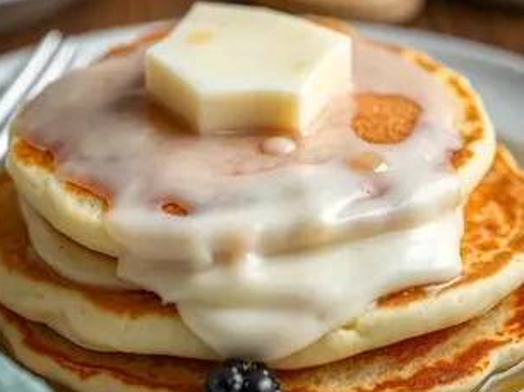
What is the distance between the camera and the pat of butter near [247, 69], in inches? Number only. 23
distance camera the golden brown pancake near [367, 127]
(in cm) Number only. 58
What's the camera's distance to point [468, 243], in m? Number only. 0.58
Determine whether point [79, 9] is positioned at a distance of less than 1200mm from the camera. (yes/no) yes
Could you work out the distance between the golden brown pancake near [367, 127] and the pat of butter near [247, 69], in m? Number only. 0.03
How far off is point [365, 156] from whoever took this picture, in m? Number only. 0.57
